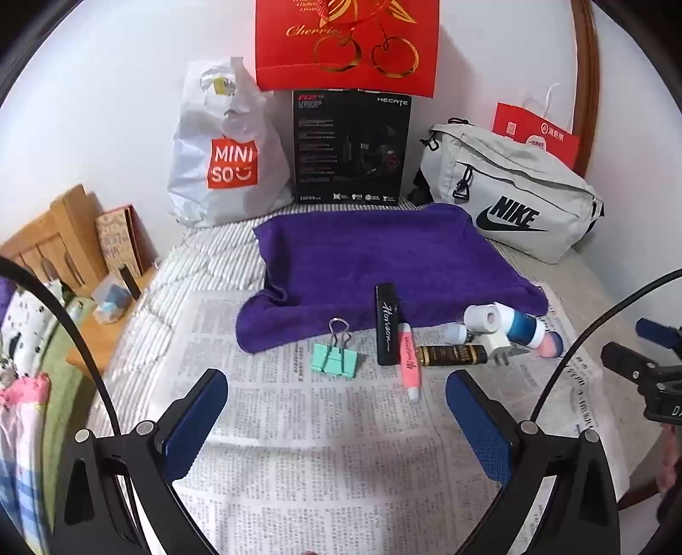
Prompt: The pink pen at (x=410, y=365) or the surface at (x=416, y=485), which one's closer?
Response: the surface at (x=416, y=485)

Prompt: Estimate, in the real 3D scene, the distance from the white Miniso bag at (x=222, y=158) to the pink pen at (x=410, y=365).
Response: roughly 398mm

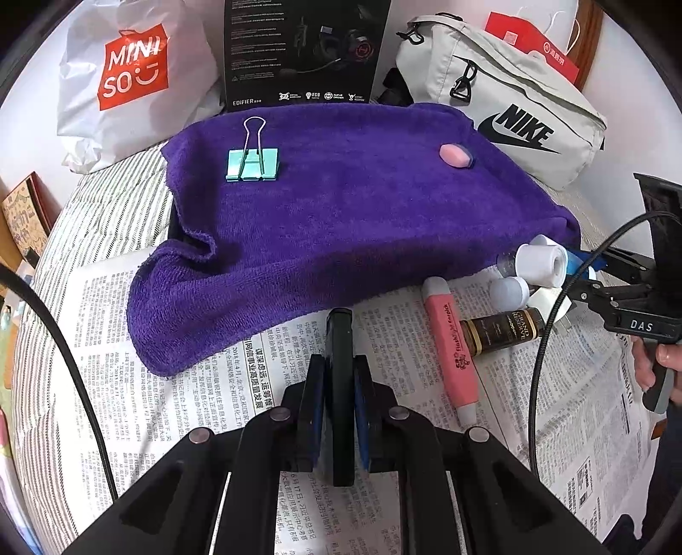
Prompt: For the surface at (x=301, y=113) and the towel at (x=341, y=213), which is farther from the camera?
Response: the surface at (x=301, y=113)

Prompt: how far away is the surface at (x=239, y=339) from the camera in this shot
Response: roughly 126mm

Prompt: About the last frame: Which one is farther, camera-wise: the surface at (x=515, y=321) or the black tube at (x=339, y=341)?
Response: the surface at (x=515, y=321)

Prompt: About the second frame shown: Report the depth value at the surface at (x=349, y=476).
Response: roughly 83mm

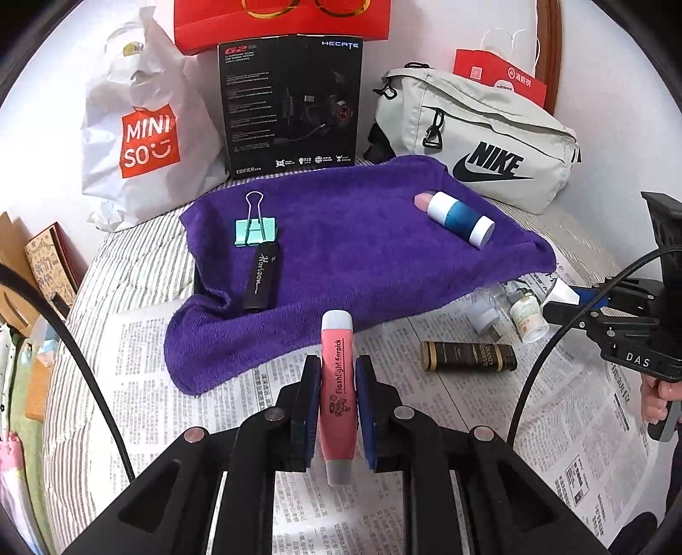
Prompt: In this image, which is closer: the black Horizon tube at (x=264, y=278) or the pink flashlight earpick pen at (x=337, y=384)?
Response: the pink flashlight earpick pen

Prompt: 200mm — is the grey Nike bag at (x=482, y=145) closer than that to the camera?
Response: no

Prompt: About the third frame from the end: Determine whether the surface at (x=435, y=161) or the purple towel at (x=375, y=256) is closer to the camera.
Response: the purple towel at (x=375, y=256)

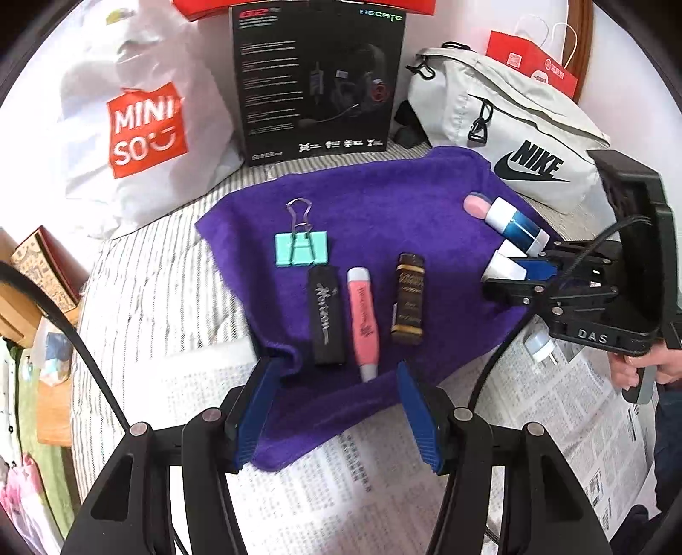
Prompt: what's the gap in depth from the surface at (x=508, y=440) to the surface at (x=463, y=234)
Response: roughly 184mm

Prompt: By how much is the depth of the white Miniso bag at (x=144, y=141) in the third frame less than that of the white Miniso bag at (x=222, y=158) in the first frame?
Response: 139mm

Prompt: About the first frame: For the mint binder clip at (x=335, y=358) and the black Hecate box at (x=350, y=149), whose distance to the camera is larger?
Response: the black Hecate box

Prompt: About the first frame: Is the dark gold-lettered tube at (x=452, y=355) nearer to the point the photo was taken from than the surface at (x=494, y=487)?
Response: no

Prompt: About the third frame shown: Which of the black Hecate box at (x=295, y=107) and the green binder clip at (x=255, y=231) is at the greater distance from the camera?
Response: the black Hecate box

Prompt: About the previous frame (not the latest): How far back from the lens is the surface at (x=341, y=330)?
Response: roughly 129mm

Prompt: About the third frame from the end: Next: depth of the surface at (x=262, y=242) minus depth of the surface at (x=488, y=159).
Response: roughly -87mm

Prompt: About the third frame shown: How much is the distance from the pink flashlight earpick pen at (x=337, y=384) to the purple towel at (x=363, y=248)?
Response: roughly 167mm

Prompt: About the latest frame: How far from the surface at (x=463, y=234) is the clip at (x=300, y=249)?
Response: roughly 168mm

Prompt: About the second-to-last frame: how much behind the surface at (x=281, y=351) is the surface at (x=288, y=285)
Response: roughly 41mm

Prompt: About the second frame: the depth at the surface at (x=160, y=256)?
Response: roughly 102mm

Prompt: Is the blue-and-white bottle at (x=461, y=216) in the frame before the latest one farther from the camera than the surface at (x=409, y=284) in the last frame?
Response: yes

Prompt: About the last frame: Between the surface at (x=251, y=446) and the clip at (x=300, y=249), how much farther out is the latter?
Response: roughly 136mm

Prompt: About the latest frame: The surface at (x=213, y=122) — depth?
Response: roughly 215mm

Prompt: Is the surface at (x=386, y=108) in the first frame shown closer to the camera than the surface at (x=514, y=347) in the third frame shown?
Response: no

